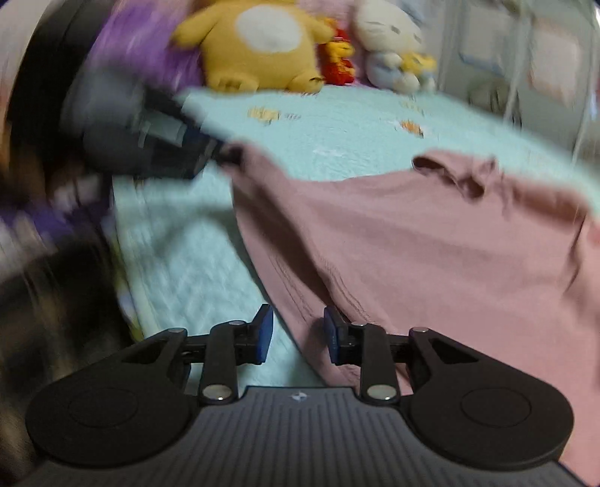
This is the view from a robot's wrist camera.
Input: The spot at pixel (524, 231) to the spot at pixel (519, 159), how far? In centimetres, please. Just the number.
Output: 51.3
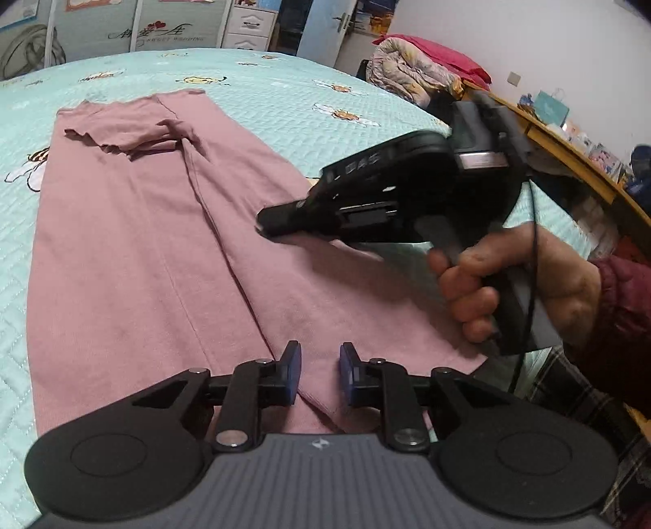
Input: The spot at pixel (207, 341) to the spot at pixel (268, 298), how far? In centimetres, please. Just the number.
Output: 4.2
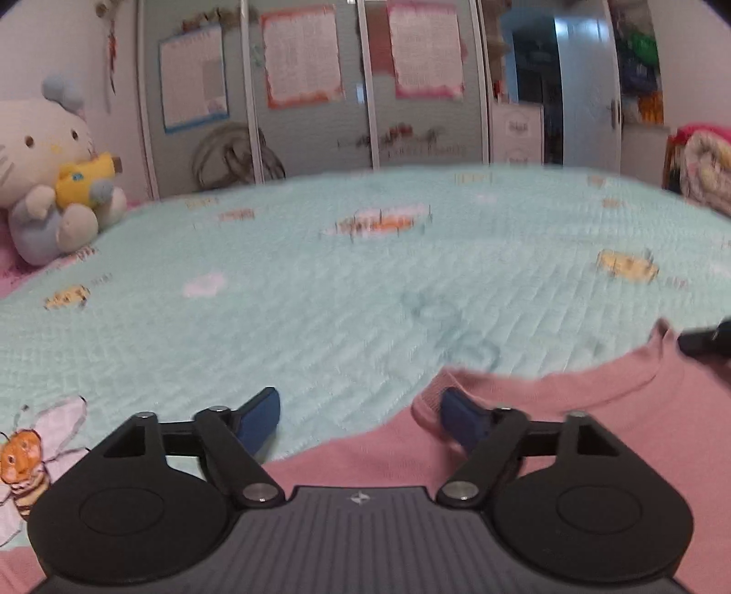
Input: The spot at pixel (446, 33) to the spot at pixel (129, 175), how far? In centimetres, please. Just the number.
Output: 203.3
